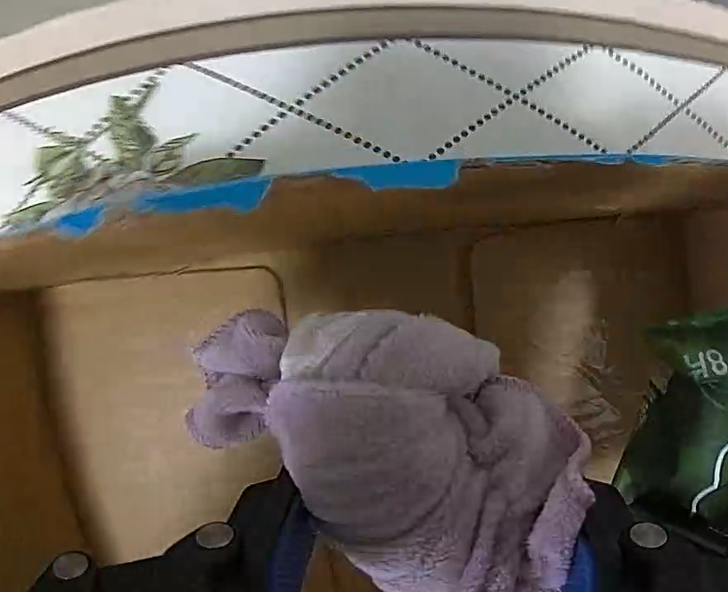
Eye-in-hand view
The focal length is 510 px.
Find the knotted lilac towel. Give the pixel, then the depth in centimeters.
416,446, 9.0 centimetres
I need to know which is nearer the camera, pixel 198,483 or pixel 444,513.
Pixel 444,513
